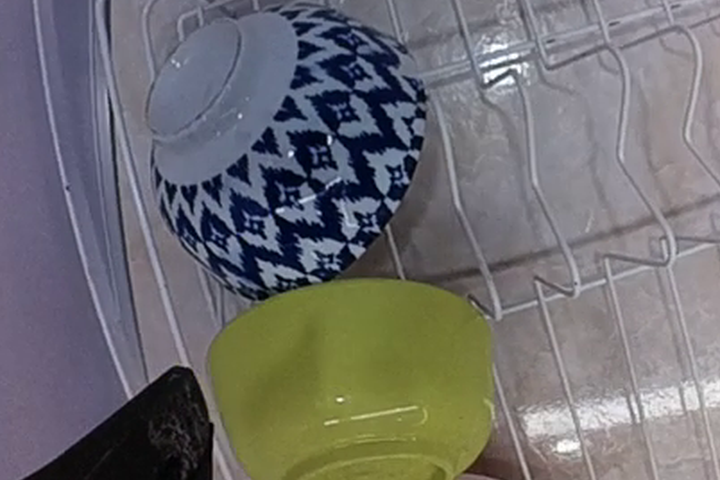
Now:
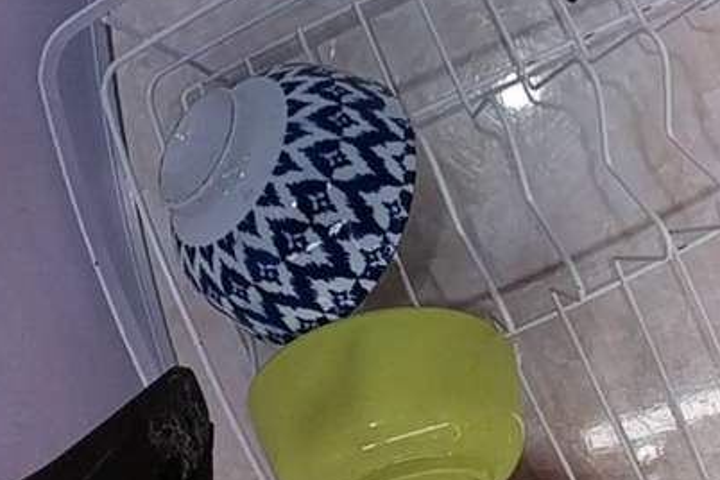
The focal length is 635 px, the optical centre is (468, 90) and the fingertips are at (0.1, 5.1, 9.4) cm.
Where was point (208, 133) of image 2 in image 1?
[208, 65]
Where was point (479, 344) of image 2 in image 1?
[458, 325]
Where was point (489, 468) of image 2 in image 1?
[452, 455]
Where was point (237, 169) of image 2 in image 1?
[236, 109]
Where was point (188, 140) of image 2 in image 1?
[185, 69]
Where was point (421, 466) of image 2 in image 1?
[383, 448]
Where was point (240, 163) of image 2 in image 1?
[240, 103]
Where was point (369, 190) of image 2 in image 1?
[374, 151]
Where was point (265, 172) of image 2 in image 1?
[265, 116]
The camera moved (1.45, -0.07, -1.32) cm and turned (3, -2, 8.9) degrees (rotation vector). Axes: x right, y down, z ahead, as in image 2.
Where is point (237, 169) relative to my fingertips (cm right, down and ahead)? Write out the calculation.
Match in image 1: (236, 109)
Lens distortion: too large to triangulate
Depth by eye ≈ 20.0 cm
Right of the camera ≈ -7.7 cm
Down from the camera ≈ 2.6 cm
From the fingertips = (right, down, depth) - fingertips = (-7.7, 2.6, 20.0) - (0.1, 5.1, 9.4) = (-7.8, -2.5, 10.6) cm
Between the fingers? no
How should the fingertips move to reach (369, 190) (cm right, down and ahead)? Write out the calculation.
Match in image 1: (374, 151)
Lens distortion: small
Without the rotation = (374, 151) rotated by (-3, 2, -8.9) degrees = (409, 196)
Shift in x = 409 - 369 = 40 px
Pixels from centre = 409 - 468 = -59 px
Depth = (focal length × move right - pixels from centre × move ahead) / shift = (635 × 1.45 - (-59) × (-1.32)) / 40 = (920.75 - 77.88) / 40 = 842.87 / 40 = 21.1 cm
Right of the camera = (x - centre x) × depth / focal length = (369 - 468) × 21.1 / 635 = -3.3 cm
Down from the camera = (y - centre y) × depth / focal length = (190 - 90) × 21.1 / 635 = 3.3 cm
From the fingertips = (right, down, depth) - fingertips = (-3.3, 3.3, 21.1) - (0.1, 5.1, 9.4) = (-3.4, -1.8, 11.7) cm
Between the fingers? no
